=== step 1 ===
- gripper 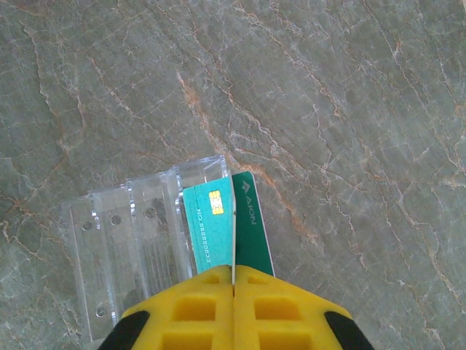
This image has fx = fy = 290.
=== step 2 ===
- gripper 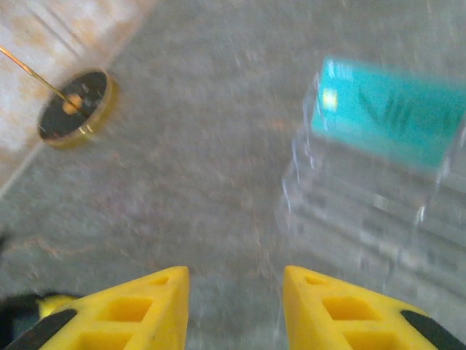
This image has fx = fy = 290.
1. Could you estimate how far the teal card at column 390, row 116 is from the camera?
0.187m
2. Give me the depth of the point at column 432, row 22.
0.316m
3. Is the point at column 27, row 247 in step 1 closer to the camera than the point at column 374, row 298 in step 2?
Nope
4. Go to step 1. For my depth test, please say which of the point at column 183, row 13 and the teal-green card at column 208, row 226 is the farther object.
The point at column 183, row 13
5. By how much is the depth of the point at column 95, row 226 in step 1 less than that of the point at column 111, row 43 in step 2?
0.390m
